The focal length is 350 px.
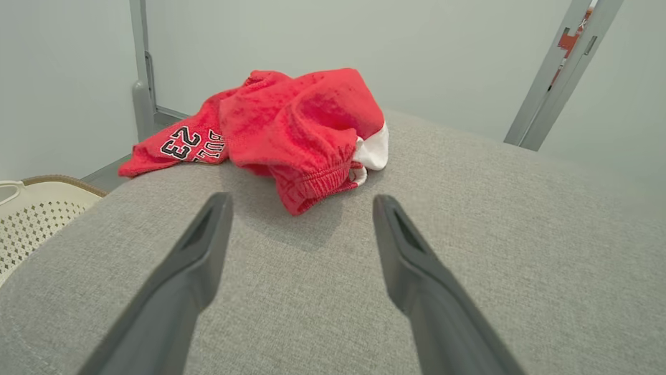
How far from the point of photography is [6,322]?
7.59 inches

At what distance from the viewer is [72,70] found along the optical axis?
0.58m

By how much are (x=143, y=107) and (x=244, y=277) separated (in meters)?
0.69

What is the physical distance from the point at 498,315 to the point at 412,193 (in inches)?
5.08

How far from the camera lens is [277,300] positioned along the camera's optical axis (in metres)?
0.23

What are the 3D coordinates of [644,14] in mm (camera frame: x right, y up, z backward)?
(538, 299, -637)

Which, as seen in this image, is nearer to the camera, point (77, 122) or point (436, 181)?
point (436, 181)

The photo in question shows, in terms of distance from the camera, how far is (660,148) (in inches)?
28.70

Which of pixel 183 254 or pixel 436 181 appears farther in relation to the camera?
pixel 436 181

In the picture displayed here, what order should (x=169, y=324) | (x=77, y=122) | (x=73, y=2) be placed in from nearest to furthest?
(x=169, y=324) → (x=73, y=2) → (x=77, y=122)

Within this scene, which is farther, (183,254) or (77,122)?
(77,122)

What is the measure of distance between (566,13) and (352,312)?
72.0cm

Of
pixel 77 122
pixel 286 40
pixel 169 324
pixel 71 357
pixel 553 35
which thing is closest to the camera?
pixel 169 324

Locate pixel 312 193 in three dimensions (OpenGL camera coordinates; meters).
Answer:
(-0.014, -0.004, -0.236)

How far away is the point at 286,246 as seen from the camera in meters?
0.26

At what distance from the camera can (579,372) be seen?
0.22m

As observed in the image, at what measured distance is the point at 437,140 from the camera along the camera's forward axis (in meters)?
0.46

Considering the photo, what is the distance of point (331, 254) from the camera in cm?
26.2

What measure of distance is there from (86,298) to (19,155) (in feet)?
1.72

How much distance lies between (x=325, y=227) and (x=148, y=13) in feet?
3.06

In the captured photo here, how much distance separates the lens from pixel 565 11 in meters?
0.67

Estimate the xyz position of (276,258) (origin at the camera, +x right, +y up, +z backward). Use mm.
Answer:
(-41, -51, -250)

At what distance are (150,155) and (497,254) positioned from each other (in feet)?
1.11
